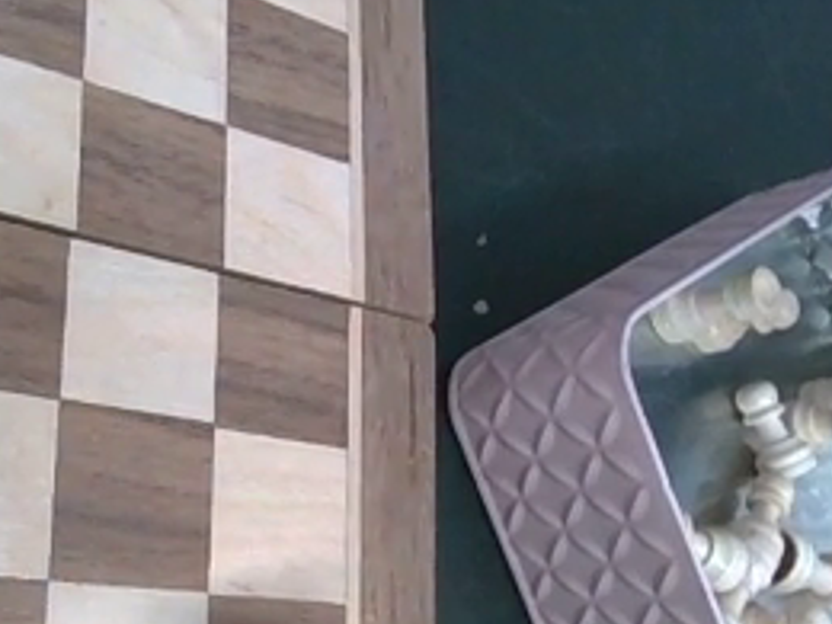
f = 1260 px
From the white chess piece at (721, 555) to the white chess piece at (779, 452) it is 5.1 cm.
